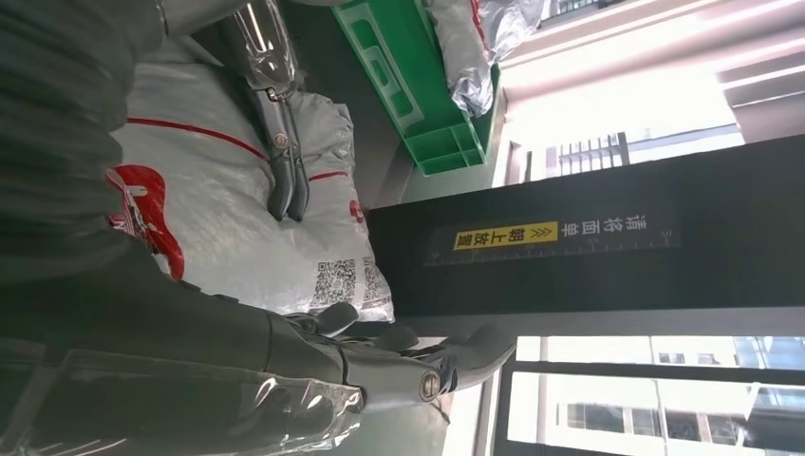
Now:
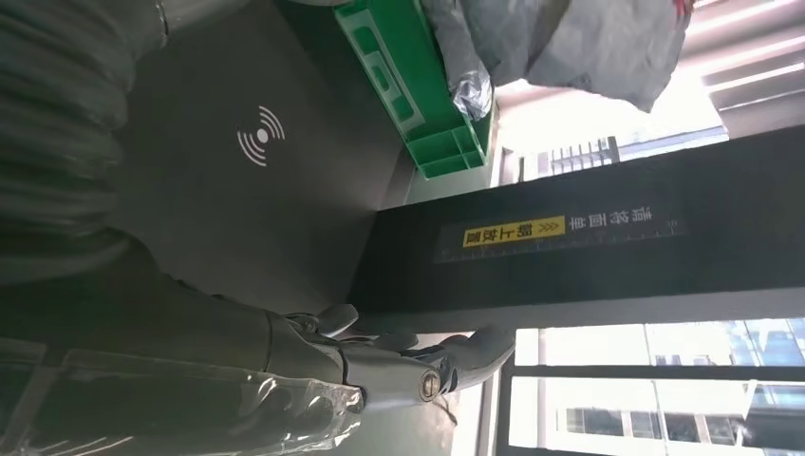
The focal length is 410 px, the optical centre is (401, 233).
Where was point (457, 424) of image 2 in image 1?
[449, 423]
